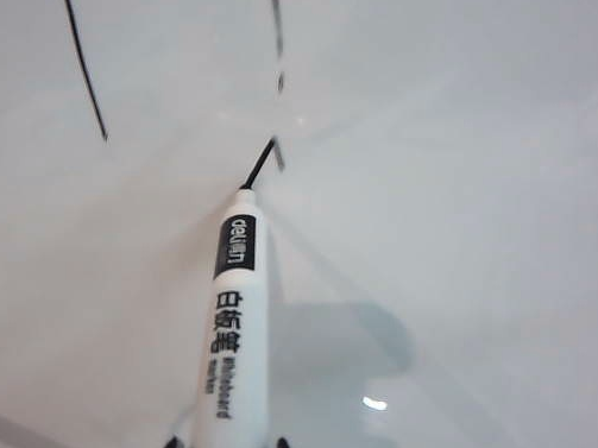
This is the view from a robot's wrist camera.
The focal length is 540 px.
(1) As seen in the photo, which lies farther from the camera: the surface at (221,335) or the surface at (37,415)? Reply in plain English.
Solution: Comparing how far the surface at (221,335) and the surface at (37,415) are from the camera, the farther is the surface at (37,415).
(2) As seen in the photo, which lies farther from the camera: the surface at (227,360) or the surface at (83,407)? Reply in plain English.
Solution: Comparing how far the surface at (227,360) and the surface at (83,407) are from the camera, the farther is the surface at (83,407).
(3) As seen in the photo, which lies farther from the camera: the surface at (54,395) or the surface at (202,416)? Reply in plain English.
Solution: Comparing how far the surface at (54,395) and the surface at (202,416) are from the camera, the farther is the surface at (54,395).
